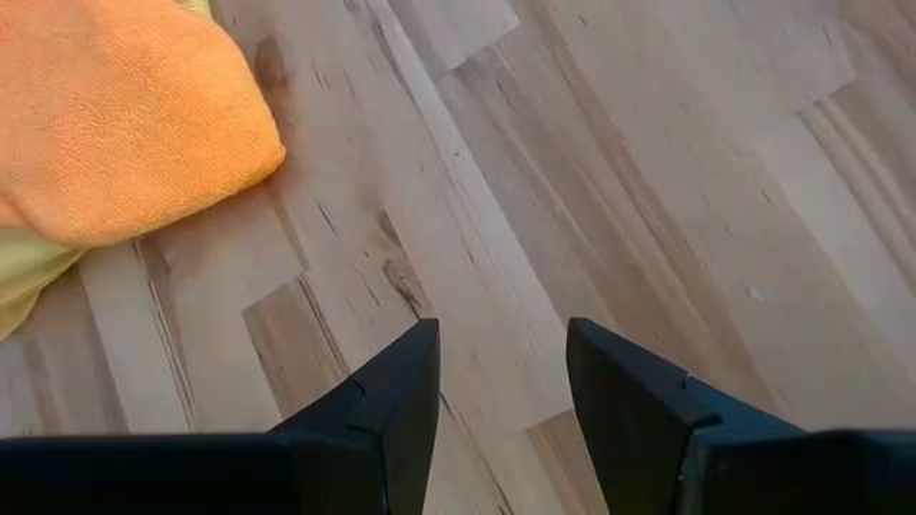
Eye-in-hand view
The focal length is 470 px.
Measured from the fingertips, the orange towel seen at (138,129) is nineteen centimetres away.
